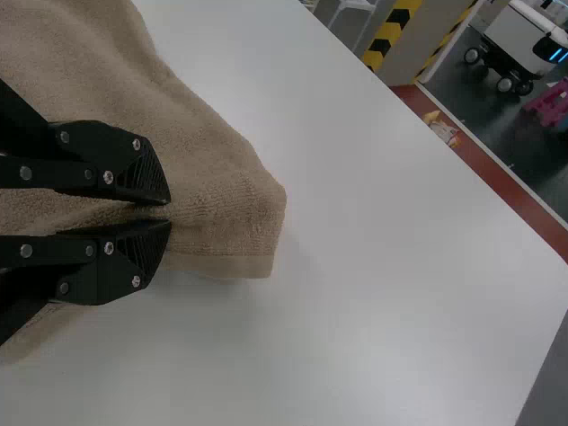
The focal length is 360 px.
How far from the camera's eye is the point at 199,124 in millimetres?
272

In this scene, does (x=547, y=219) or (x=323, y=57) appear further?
(x=547, y=219)

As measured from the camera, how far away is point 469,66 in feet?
13.093

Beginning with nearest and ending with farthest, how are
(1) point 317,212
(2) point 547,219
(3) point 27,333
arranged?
1. (3) point 27,333
2. (1) point 317,212
3. (2) point 547,219

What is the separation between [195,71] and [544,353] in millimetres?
440

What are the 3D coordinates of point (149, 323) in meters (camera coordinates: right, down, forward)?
(-0.078, 0.064, 0.207)

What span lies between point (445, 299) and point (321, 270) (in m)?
0.125

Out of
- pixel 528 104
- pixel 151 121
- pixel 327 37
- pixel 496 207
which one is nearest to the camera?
pixel 151 121

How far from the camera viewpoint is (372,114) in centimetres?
47.2

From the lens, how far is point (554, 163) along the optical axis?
322.3cm

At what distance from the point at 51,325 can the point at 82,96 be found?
0.540 ft

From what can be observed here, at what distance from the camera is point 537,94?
14.548 feet

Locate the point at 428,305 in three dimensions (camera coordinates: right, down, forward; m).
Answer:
(0.125, 0.080, 0.304)

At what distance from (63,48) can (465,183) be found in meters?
0.460

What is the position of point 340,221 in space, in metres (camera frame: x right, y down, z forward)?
(0.051, 0.008, 0.324)

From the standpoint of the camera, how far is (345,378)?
23.4 centimetres

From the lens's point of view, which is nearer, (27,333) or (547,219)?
(27,333)

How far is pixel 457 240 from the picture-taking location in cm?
37.7

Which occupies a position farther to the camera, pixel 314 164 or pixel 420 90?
pixel 420 90

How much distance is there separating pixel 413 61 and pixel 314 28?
7.607ft

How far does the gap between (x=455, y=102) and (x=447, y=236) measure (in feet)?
10.428

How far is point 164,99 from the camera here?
0.285 meters

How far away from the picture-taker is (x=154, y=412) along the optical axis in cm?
18.1
